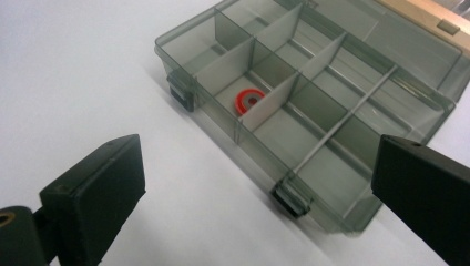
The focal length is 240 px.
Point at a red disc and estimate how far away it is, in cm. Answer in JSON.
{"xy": [249, 95], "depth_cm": 20.8}
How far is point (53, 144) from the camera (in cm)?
19.3
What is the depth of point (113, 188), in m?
0.072
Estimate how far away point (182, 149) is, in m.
0.196
